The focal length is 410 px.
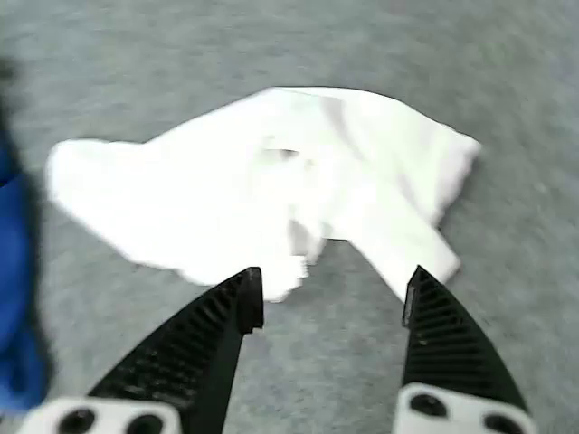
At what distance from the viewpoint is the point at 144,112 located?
0.33 m

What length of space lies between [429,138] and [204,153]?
16.2 centimetres

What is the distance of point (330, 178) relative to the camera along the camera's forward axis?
290mm

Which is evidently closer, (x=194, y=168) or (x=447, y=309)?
(x=447, y=309)

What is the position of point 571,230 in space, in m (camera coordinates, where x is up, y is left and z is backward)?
(-0.013, -0.215, -0.303)

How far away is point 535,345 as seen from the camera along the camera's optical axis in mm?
296

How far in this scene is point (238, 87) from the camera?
1.061ft

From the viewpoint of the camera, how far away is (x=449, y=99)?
316 millimetres

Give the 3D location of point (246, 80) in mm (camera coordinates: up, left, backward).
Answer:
(103, 25, -323)

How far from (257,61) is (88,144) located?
14.4cm

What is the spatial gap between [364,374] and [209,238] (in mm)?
148

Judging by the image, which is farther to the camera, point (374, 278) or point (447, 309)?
point (374, 278)

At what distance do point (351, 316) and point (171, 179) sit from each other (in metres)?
0.17

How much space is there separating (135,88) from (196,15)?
0.249 feet

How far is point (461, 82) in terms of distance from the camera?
317 millimetres

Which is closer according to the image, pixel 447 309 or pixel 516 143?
pixel 447 309

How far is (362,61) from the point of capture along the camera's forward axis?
32.1cm

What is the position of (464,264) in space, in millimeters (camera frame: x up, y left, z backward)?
(-38, -137, -303)

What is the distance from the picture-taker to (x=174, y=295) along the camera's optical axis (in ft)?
1.01

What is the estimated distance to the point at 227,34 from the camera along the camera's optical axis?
1.075ft

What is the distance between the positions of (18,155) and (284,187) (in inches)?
8.40
